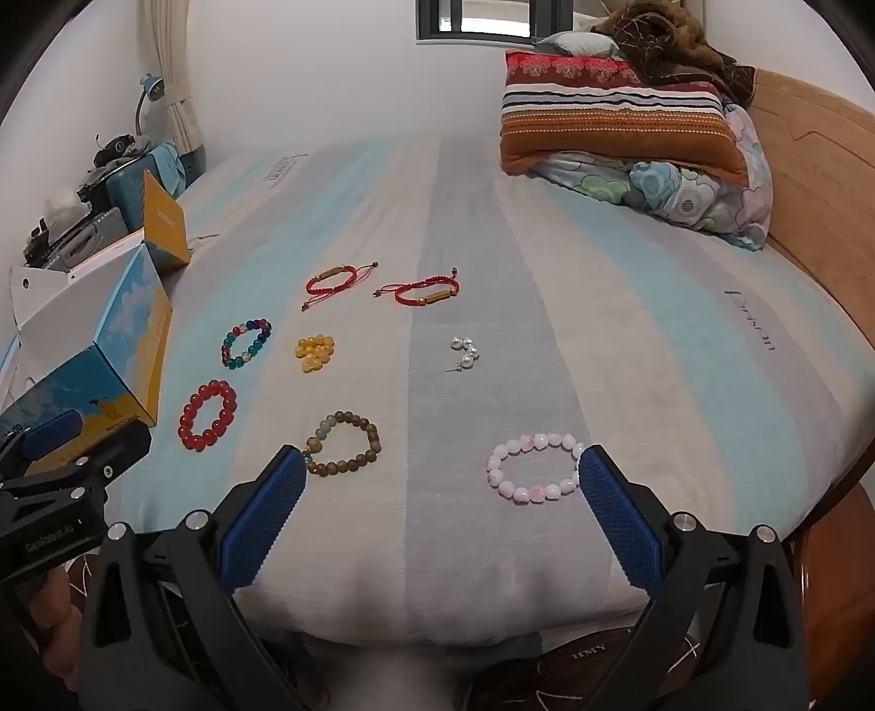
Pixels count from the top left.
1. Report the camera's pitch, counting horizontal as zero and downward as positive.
roughly 45°
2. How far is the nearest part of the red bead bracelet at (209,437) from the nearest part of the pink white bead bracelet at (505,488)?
roughly 23 centimeters
